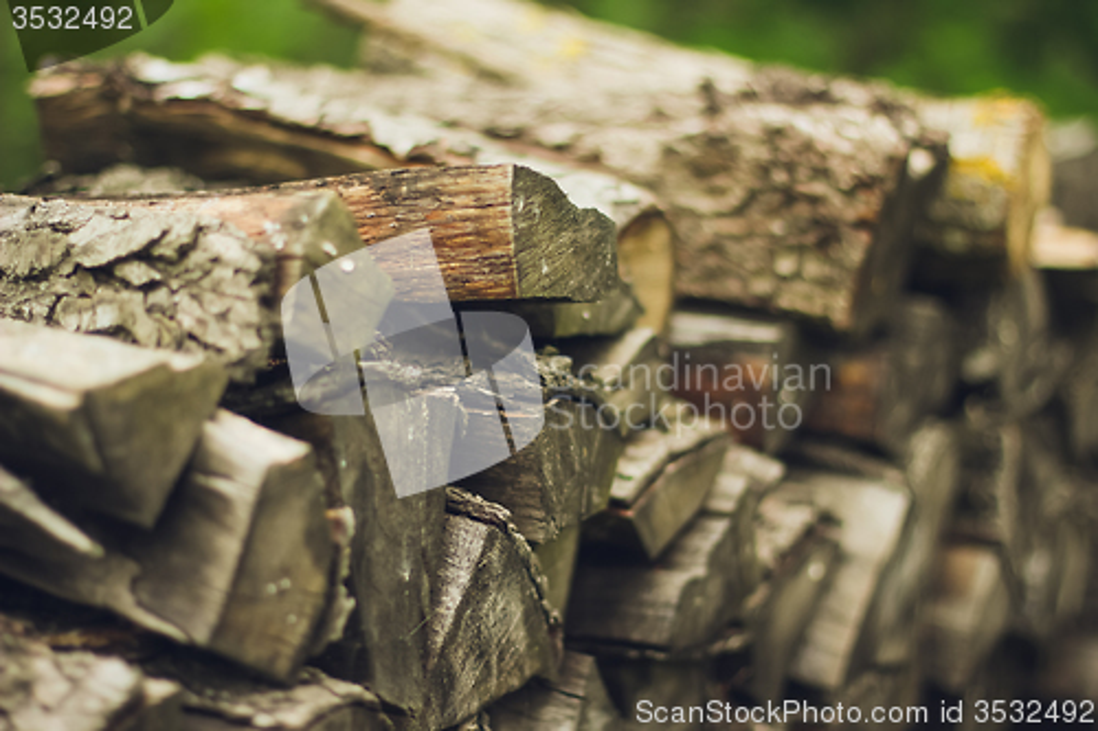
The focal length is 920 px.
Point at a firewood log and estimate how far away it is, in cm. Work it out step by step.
Location: (363, 145)
Edges: (51, 80), (670, 268)
Size in the image = √((670 - 51)² + (268 - 80)²) = 647 px
Physical size ≈ 29.1 cm
Depth = focal length · physical size / size in the image = 920 · 29.1 / 647 = 41.4 cm
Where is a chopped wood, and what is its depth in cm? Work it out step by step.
Location: (853, 574)
Edges: (833, 692), (861, 477)
Size in the image = √((861 - 833)² + (692 - 477)²) = 217 px
Physical size ≈ 11.5 cm
Depth = focal length · physical size / size in the image = 920 · 11.5 / 217 = 48.8 cm
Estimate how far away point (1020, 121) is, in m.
0.569
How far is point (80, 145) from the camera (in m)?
0.462
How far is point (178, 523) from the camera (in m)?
0.219
